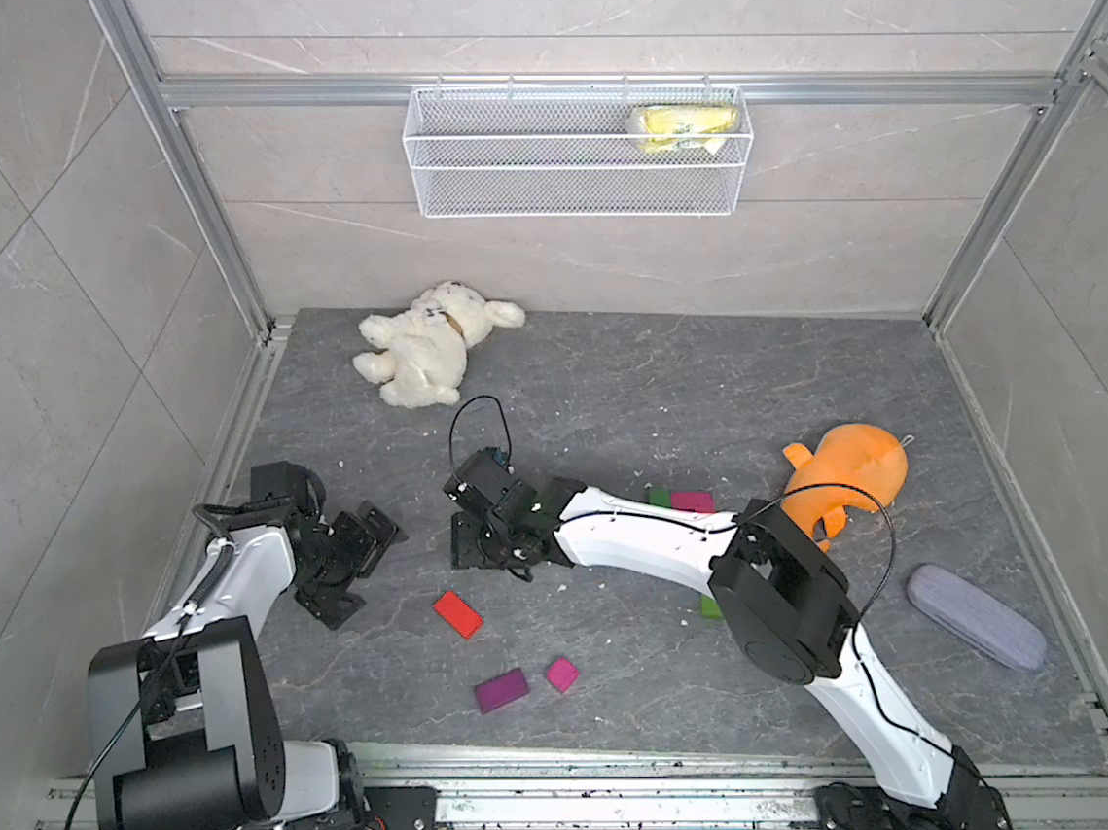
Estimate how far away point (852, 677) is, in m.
0.589
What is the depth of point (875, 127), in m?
0.997
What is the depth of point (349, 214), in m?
1.110
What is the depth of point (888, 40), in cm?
89.8
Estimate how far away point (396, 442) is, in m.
1.075
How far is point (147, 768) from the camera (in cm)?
42.8
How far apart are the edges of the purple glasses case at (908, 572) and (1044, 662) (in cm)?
17.1
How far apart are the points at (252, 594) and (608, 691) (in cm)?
47.0
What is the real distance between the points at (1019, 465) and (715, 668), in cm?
61.0
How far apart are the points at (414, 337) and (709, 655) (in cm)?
59.9
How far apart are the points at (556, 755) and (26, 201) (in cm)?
83.2
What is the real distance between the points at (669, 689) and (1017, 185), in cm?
86.6
